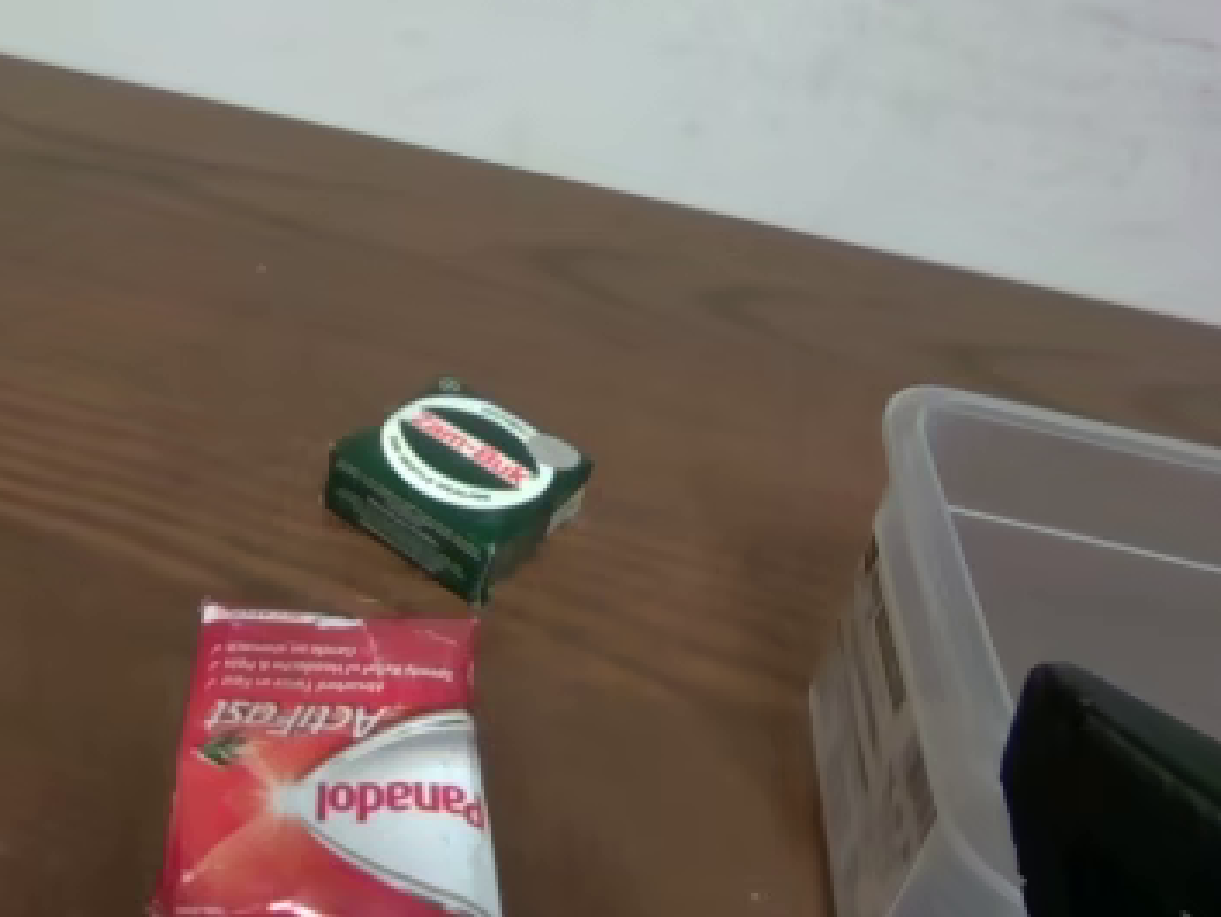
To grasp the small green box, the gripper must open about 6.2 cm.
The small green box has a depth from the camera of 34.3 cm.
